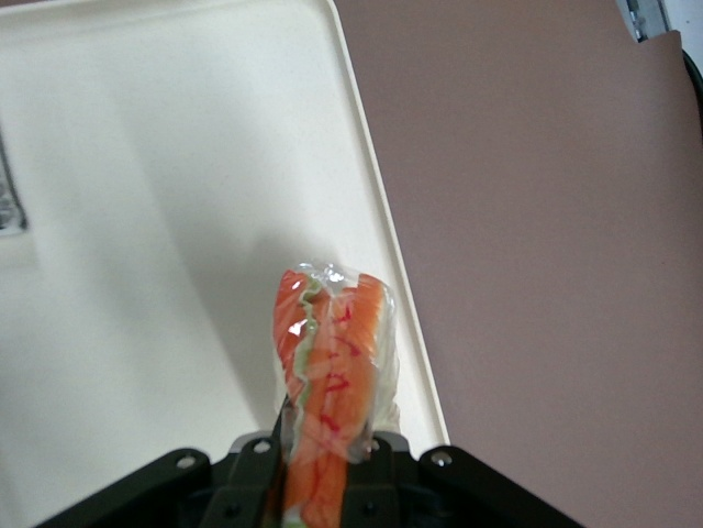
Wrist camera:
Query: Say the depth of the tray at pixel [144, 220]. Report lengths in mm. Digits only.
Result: 243
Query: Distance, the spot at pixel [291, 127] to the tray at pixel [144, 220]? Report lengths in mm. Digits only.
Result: 102
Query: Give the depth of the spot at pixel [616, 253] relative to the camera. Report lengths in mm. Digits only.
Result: 298
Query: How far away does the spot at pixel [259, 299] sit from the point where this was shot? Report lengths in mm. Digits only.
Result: 255
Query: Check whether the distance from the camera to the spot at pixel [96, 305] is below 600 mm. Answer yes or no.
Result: Yes
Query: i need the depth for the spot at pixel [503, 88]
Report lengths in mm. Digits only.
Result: 280
